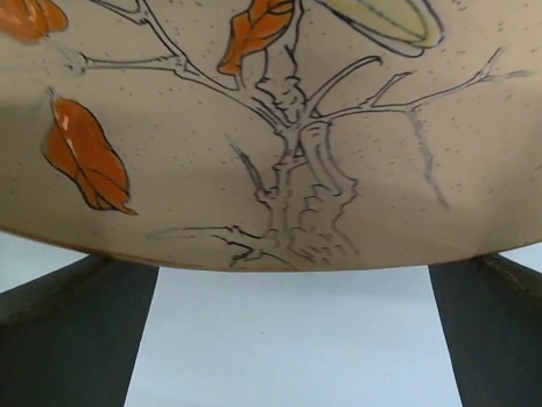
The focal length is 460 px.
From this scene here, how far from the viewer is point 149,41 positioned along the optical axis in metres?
0.063

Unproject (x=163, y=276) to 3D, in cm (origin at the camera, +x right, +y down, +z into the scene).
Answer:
(-4.3, 2.9, 18.6)

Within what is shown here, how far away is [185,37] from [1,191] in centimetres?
4.9

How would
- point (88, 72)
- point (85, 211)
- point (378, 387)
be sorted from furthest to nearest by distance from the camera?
point (378, 387) > point (85, 211) > point (88, 72)

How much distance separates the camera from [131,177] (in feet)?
0.269

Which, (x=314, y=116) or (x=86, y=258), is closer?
(x=314, y=116)

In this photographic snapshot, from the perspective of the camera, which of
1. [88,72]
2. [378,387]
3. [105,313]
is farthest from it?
[378,387]

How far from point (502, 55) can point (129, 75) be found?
0.178 feet

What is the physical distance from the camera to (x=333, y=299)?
17.6 cm

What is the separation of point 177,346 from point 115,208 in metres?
0.159

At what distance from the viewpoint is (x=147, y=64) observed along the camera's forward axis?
0.066 meters

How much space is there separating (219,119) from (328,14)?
0.93 inches

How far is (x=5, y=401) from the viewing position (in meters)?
0.074

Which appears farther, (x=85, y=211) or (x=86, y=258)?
(x=86, y=258)

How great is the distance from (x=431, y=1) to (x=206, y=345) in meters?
0.199

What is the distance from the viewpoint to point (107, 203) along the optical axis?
0.087m

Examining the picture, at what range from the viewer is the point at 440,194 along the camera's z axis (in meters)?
0.079

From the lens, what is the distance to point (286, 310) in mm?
188

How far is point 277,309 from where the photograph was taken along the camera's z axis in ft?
0.619

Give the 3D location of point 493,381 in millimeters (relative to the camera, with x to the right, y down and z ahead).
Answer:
(49, 40, 99)

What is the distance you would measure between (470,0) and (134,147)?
5.6 centimetres

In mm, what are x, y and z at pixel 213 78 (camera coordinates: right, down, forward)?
(-8, -18, 66)
